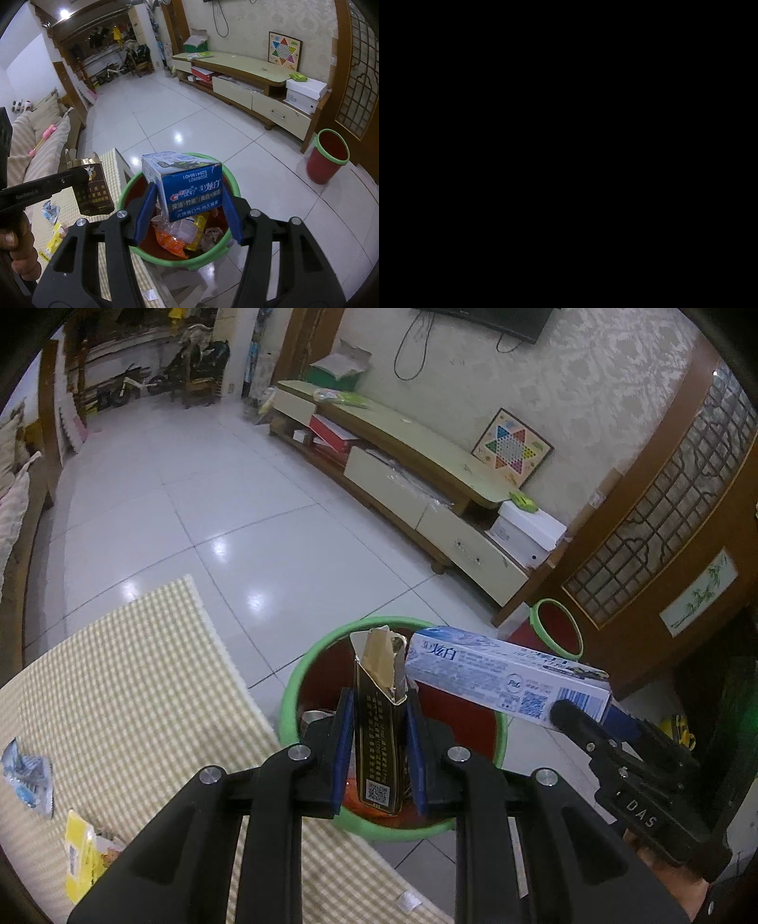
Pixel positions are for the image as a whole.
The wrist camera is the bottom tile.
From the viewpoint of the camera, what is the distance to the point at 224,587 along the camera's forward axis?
0.82 metres

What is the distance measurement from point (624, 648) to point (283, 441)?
2211 mm

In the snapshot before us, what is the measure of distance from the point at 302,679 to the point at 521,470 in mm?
1253

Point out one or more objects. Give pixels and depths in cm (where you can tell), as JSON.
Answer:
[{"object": "silver-blue wrapper", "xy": [26, 775]}, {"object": "checked tablecloth table", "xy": [132, 687], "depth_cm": 21.3}, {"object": "yellow pack", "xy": [80, 858]}]

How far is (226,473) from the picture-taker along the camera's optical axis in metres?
1.16

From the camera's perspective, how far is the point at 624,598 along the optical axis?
0.90 m

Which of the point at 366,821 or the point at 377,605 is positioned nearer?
the point at 366,821

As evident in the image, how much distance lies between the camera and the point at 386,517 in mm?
1203

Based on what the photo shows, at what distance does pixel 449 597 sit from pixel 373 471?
62.7 cm

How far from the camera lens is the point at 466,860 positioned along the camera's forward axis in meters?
0.04

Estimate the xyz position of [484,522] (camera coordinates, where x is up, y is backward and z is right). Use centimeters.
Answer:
(39.7, -99.7, 39.2)

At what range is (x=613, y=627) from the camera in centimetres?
98.6

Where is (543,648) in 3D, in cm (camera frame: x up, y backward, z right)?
(-6.4, -81.1, 51.6)

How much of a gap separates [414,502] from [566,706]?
107.9cm

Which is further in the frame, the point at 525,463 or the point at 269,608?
the point at 525,463

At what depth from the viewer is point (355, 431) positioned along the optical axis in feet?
3.54

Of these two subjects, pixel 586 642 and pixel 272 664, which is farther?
pixel 586 642

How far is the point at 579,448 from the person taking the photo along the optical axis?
2.640 ft
